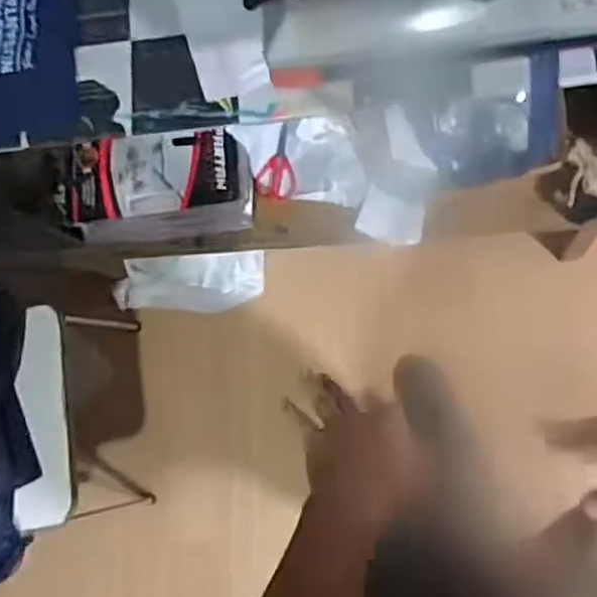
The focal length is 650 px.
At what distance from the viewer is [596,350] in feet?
4.615

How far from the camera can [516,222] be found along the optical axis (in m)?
1.152

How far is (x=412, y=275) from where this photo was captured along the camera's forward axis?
154.3 centimetres

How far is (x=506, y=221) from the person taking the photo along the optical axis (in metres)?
1.159

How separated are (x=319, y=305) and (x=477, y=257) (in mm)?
402

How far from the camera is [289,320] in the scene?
1623 mm

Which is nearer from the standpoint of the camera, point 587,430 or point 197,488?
point 587,430

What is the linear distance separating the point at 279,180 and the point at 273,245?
0.415ft

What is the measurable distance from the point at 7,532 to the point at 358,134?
0.933 metres

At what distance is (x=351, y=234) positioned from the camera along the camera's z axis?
1.245 metres

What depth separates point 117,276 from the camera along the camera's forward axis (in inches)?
63.44

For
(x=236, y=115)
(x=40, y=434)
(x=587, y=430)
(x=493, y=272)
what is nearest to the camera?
(x=587, y=430)

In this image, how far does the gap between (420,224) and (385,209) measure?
0.241ft

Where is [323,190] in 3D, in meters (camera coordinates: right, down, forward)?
(0.055, -0.207, 1.240)

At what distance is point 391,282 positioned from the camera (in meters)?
1.561

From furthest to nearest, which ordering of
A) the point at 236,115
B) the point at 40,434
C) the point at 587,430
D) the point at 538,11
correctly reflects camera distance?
the point at 40,434, the point at 236,115, the point at 538,11, the point at 587,430

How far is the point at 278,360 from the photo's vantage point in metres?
1.636

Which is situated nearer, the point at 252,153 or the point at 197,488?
the point at 252,153

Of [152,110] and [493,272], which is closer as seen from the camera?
[152,110]

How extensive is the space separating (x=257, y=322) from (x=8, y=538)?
2.264ft

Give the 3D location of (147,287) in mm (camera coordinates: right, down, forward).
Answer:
(-355, -29, 1642)

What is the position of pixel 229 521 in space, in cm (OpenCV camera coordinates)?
(-15.4, 52.8, 158.0)

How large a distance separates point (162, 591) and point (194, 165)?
97.7 centimetres
